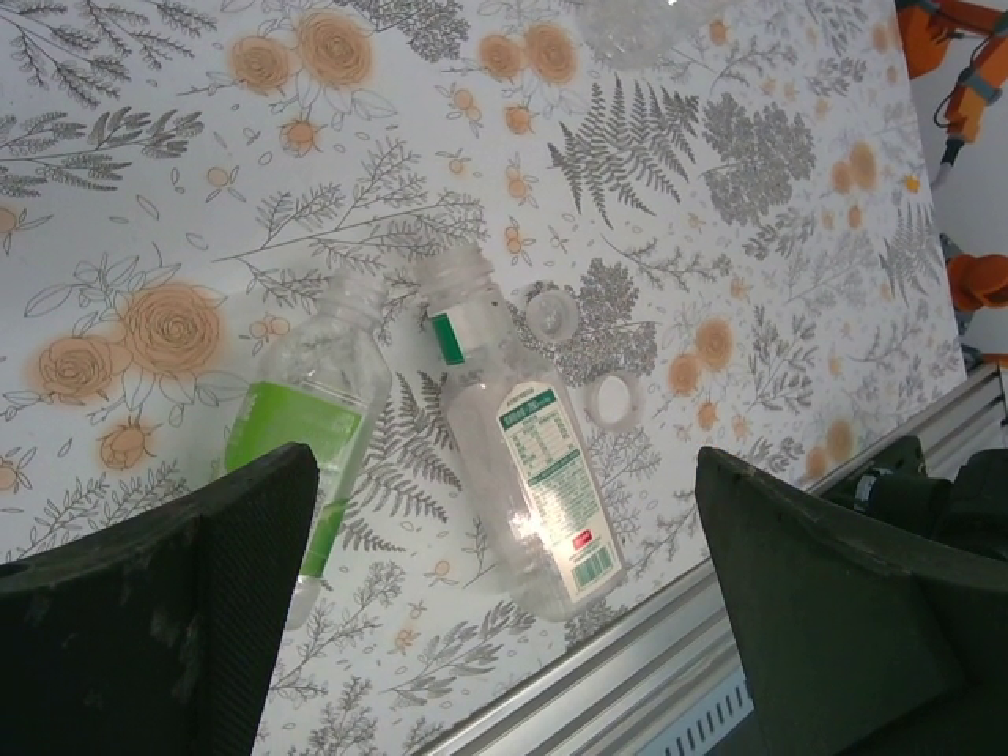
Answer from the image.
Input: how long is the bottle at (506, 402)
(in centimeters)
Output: 19.8
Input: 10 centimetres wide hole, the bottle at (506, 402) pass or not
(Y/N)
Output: Y
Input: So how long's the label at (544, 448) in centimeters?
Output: 11.7
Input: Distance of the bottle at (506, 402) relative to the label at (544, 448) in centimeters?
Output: 3.2
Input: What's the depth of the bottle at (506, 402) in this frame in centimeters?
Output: 30.9
